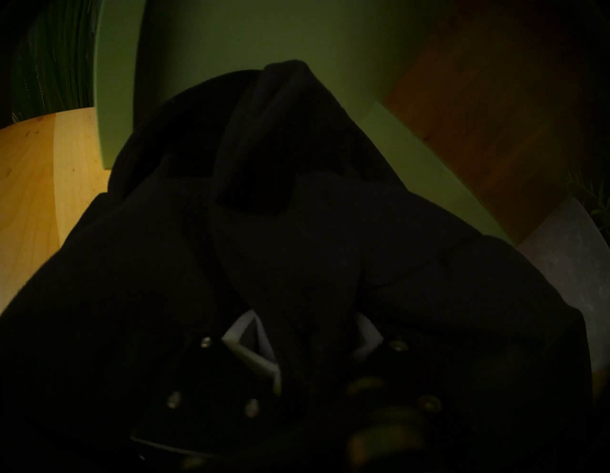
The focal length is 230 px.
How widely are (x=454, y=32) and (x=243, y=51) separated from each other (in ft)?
0.775

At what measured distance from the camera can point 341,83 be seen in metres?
0.206

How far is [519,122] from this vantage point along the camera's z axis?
0.182 meters

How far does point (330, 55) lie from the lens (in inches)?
6.61

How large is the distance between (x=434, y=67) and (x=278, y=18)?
203mm

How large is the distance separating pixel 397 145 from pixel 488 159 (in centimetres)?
10.3

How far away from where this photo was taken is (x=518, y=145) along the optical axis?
0.188 meters

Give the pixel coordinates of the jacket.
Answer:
(296, 248)

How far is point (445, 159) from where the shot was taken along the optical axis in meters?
0.246

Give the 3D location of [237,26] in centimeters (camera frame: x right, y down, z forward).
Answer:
(-3.4, -11.1, 10.6)

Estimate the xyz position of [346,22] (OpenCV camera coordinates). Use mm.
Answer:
(33, -156, 146)

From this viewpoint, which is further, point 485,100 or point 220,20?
point 485,100

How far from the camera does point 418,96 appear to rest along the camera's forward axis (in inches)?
9.69

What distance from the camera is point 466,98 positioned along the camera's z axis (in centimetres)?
21.2

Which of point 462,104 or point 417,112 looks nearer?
point 462,104

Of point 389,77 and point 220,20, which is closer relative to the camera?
point 220,20

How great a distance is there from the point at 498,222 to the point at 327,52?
9.30 inches

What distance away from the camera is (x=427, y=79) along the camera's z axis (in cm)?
23.3
